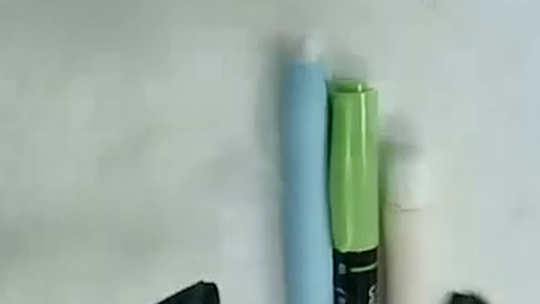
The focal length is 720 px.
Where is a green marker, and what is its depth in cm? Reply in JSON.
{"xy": [355, 111], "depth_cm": 17.1}
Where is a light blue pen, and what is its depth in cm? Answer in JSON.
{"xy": [305, 104], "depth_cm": 17.2}
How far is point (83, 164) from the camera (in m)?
0.175
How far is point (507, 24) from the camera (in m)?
0.184
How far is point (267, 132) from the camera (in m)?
0.181
